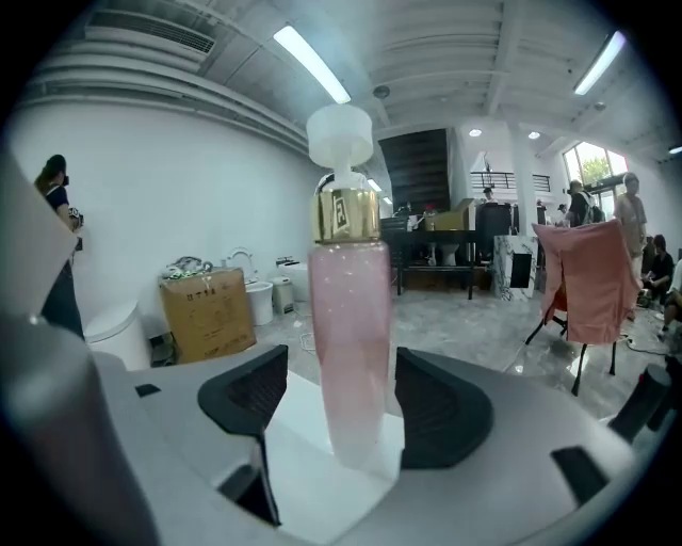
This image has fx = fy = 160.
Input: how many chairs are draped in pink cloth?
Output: just one
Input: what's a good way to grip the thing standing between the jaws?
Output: gently, around its middle
Input: Distance from camera: which is greater, the spot at pixel (400, 210) or the spot at pixel (360, 257)?
Output: The spot at pixel (400, 210)
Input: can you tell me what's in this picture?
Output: a gripper is around a pink bottle with a gold collar and white top, in a big white room with a cardboard box, a chair draped in pink cloth and several people in the background.
Input: How far away does the bottle at (347, 320) sit from the point where this was shot? (in cm) No need to be exact. Don't use digits.
Output: Nine centimetres
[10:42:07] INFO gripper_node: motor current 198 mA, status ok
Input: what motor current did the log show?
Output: 198 mA
Input: How far does the spot at pixel (434, 140) lie from the point of view of this shot? (in cm) No need to be exact. Don't use digits.
Output: Two hundred thirty-eight centimetres
Input: What depth does the camera see the spot at pixel (400, 319) at? (in cm) No need to be exact. Don't use digits.
Output: One hundred fifty centimetres
